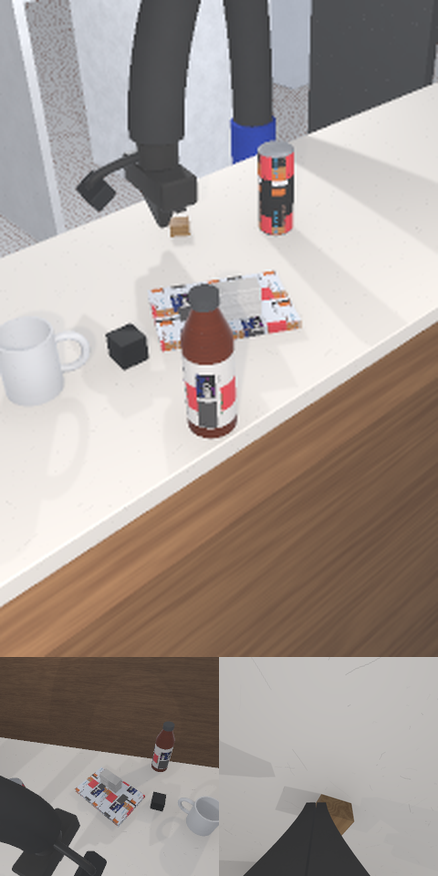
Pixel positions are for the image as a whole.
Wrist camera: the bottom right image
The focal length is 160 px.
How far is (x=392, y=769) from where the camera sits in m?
0.119

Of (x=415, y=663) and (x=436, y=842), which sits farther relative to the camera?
(x=436, y=842)

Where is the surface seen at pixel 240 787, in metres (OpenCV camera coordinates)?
(-0.069, 0.016, 0.128)

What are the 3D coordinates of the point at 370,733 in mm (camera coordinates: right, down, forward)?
(27, -21, 102)

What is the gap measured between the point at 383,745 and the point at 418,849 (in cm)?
15.4

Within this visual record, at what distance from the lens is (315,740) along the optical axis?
0.104m

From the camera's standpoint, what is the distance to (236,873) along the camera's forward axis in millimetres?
225

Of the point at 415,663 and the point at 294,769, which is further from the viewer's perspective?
the point at 294,769

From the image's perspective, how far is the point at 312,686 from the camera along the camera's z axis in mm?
86

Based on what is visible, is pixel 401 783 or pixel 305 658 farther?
pixel 401 783

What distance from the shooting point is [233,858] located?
198 mm

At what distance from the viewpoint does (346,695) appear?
88mm

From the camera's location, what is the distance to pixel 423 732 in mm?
102

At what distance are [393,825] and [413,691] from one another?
12.4cm

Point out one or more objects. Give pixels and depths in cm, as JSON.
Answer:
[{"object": "block", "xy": [338, 812], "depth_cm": 12.6}]

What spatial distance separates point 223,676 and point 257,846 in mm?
169

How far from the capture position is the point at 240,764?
115 mm

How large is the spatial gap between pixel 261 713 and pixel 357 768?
0.072 metres
